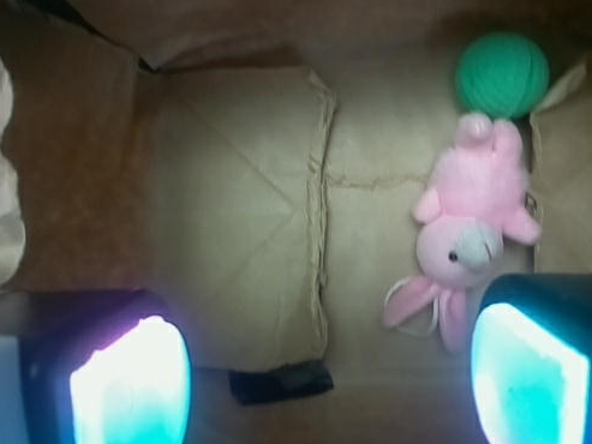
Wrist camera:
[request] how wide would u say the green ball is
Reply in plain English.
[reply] The true width of the green ball is 4 centimeters.
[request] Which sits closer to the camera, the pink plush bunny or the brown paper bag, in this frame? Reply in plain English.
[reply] The pink plush bunny and the brown paper bag differ in depth, and the closer of them is the pink plush bunny.
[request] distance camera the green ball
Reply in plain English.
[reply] The z-distance from the camera to the green ball is 17 centimeters.
